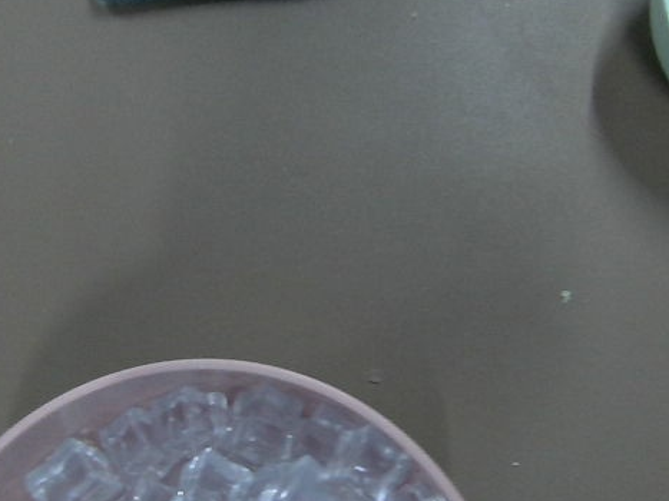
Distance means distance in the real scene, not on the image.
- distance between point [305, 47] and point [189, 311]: 14.2 cm
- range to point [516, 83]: 32.6 cm
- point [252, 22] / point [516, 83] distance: 13.5 cm
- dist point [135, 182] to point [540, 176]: 19.8 cm
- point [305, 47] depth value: 33.5 cm
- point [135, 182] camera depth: 33.2 cm
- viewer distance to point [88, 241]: 32.9 cm
